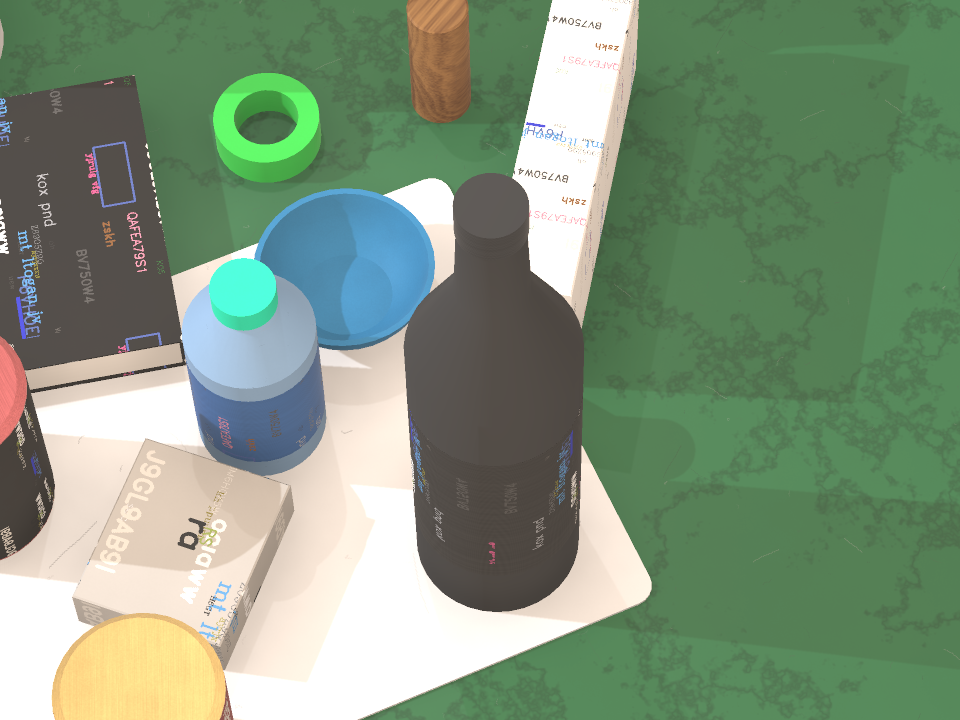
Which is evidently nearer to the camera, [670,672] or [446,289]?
[446,289]

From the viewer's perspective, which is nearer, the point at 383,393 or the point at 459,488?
the point at 459,488

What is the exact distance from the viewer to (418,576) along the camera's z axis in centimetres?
159.2

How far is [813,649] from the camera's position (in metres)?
1.573

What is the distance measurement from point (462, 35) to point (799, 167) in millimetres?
183

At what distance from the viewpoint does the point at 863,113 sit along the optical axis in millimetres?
1712

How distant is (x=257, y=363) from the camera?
1536 mm

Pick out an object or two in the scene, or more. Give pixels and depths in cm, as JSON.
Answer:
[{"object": "bottle", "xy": [254, 369], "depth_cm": 153.7}]

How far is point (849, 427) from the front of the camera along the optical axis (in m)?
1.628

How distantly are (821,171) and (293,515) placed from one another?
1.047 feet

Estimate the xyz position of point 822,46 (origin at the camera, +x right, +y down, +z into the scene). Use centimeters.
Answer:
(17.4, -15.9, 173.2)

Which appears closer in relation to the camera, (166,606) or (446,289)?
(446,289)

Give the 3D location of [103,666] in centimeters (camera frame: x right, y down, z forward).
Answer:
(-16.0, 13.0, 145.3)

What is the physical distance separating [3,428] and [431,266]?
0.238 m

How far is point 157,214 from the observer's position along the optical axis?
5.446ft

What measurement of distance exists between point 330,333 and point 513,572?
0.173 metres

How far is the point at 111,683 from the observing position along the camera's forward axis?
1449 mm

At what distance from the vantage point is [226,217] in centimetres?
168.8
